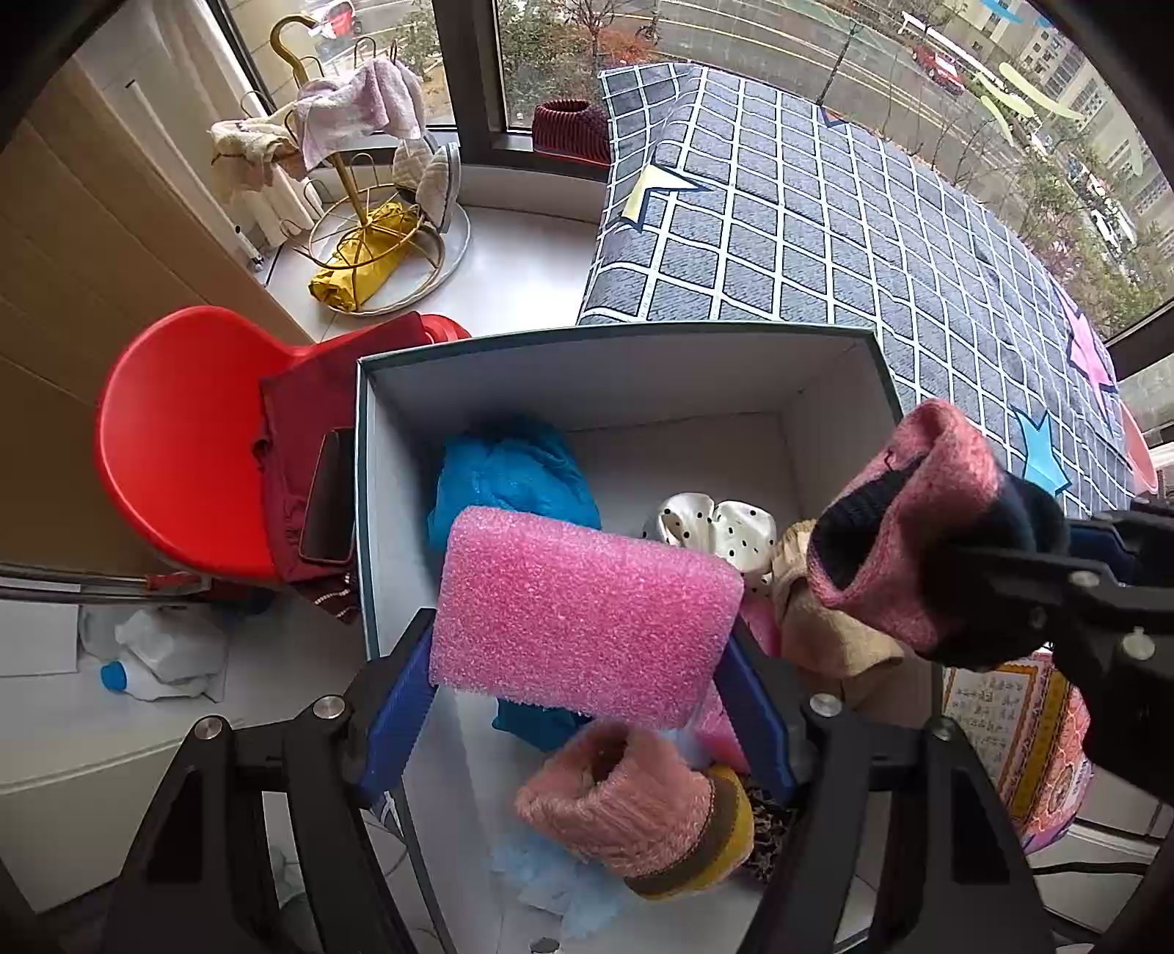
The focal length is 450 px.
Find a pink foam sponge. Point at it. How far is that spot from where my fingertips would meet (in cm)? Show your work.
Where the fingertips would meet: at (574, 618), depth ~ 13.1 cm
Pink foam sponge: at (579, 609), depth ~ 9.6 cm
Ahead = object depth - fingertip depth = 9.6 - 13.1 = -3.5 cm
Right of the fingertips ~ 0.1 cm
Down from the fingertips ~ -1.1 cm
Distance = sqrt(ahead**2 + right**2 + down**2) = sqrt((-3.5)**2 + 0.1**2 + (-1.1)**2) = 3.7 cm
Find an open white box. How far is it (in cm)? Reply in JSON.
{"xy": [608, 366], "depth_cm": 16.8}
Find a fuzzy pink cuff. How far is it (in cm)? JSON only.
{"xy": [638, 800], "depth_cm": 12.1}
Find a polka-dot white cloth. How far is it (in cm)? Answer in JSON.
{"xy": [720, 529], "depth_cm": 17.1}
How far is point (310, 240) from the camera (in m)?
0.714
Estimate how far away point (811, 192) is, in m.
0.284
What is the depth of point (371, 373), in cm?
14.4
